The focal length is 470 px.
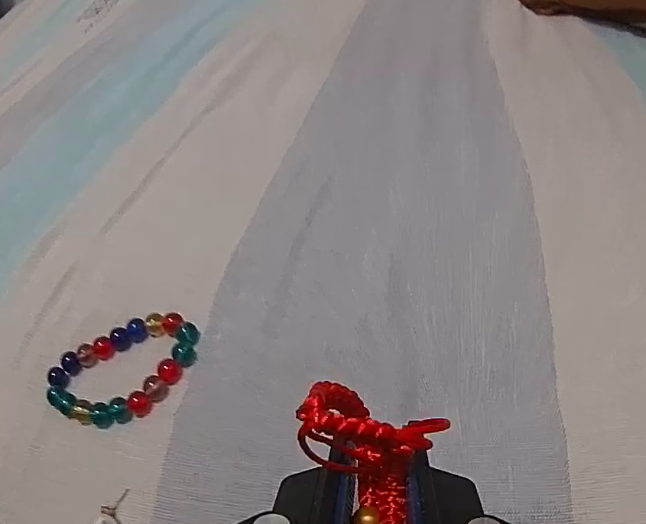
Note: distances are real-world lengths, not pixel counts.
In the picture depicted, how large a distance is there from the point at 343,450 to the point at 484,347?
9.8 cm

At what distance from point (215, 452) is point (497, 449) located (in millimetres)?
102

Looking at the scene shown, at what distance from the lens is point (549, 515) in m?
0.126

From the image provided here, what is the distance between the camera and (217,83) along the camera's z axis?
0.395 meters

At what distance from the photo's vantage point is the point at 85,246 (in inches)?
10.03

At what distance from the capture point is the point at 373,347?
0.596 ft

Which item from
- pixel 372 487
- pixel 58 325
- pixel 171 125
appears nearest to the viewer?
pixel 372 487

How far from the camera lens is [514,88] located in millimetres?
340

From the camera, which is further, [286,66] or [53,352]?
[286,66]

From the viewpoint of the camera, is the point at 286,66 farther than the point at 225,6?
No

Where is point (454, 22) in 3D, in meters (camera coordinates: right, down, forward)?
(0.136, -0.272, 0.464)

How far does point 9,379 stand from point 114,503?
9.7 cm

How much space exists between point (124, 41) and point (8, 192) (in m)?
0.340

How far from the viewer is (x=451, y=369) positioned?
0.558 ft

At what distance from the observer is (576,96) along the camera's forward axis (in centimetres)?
32.9

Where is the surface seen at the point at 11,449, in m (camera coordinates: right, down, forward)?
(-0.145, 0.077, 0.167)

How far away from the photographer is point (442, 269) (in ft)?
0.680
